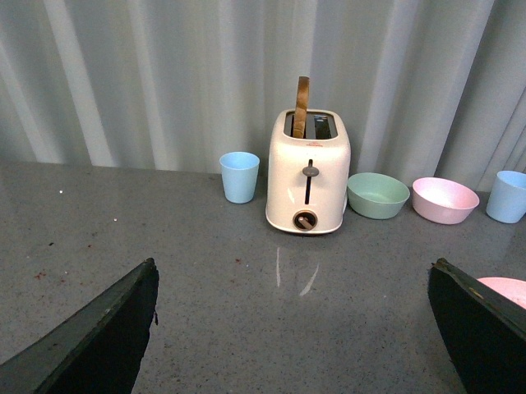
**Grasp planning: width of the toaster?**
13 cm

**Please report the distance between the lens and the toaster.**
49 cm

